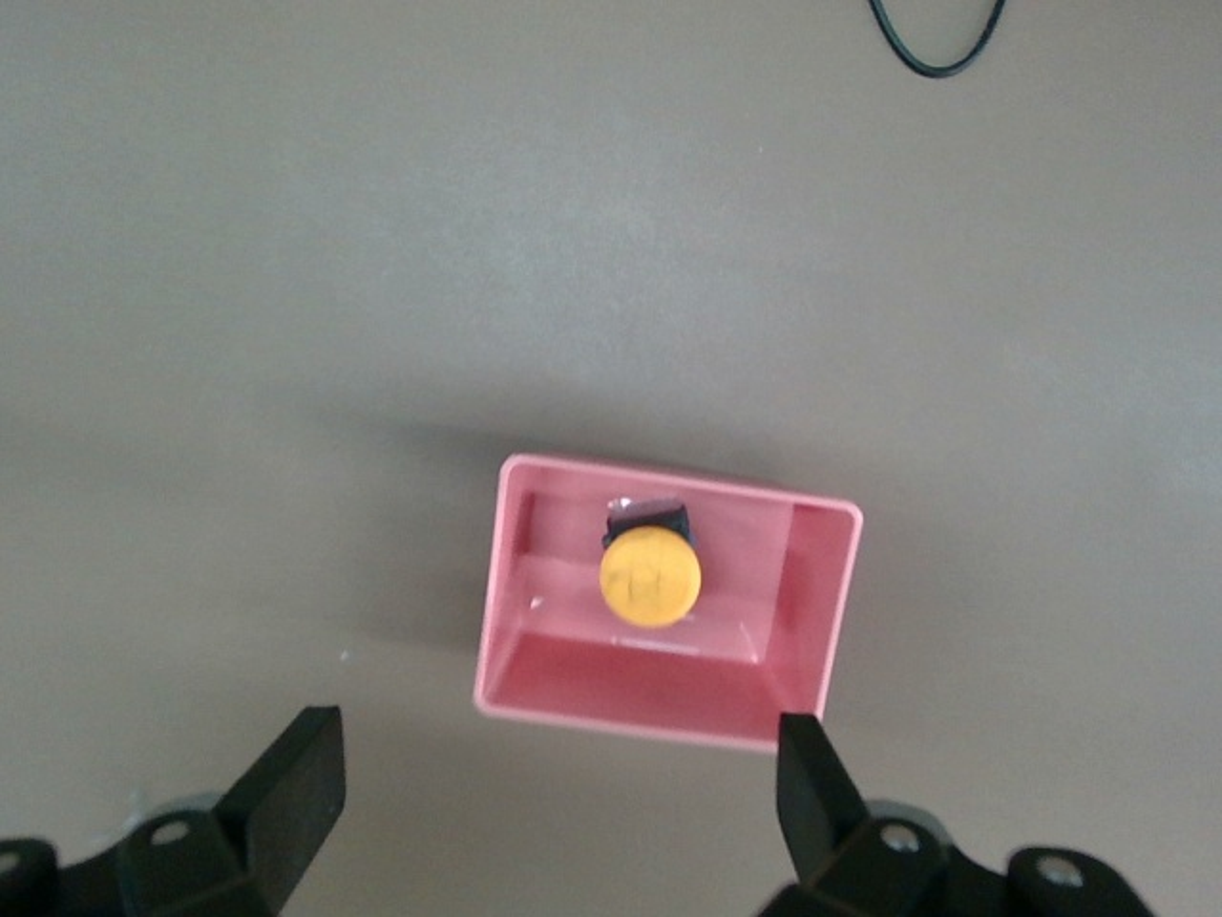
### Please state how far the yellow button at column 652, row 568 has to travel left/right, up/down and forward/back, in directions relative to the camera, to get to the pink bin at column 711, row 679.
32mm to the right, 64mm down, 75mm forward

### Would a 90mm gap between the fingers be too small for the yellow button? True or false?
False

